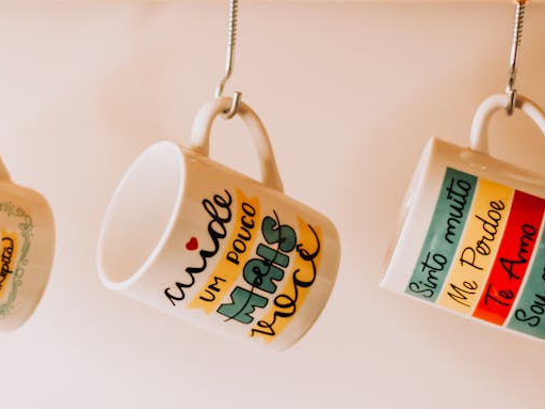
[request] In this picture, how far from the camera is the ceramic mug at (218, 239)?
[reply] About 714 mm.
